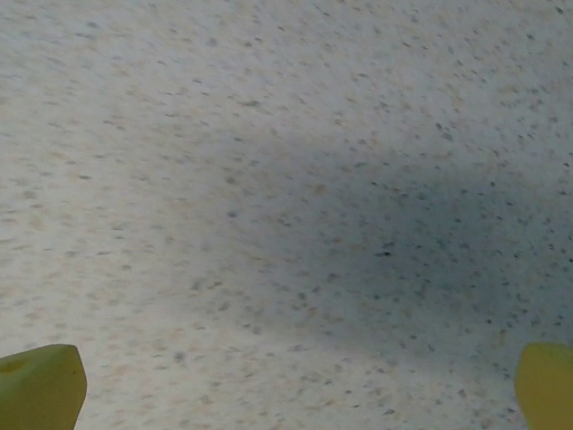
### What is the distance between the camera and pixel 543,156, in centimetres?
About 21.2 centimetres.

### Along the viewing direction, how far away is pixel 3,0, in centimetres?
About 25.7 centimetres.

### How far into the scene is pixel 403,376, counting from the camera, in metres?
About 0.184 metres.

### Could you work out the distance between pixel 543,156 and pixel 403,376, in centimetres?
About 12.7 centimetres.

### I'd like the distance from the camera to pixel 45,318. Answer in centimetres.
About 19.8 centimetres.

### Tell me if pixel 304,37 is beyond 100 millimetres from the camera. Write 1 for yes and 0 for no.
1

